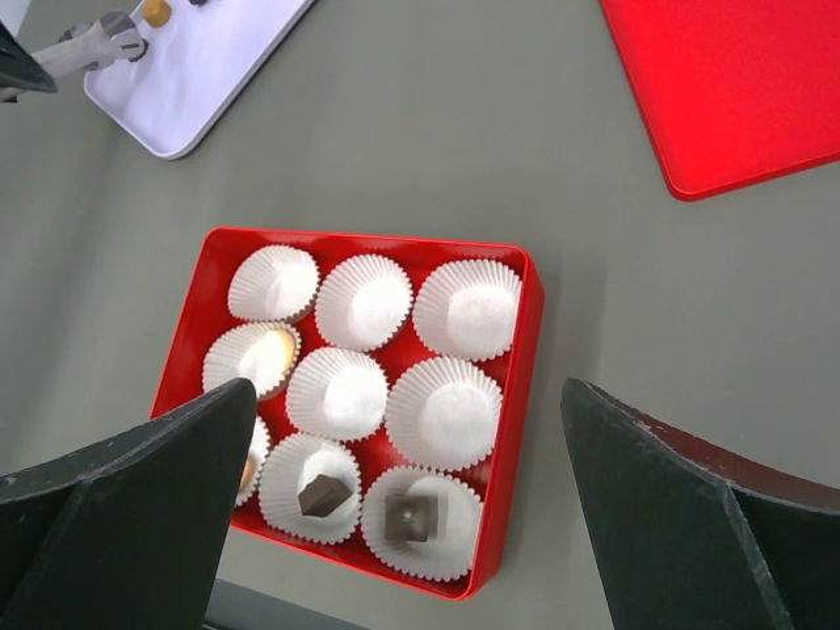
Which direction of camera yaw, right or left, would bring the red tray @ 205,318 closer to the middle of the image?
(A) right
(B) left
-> B
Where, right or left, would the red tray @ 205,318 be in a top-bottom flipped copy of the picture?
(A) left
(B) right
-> A
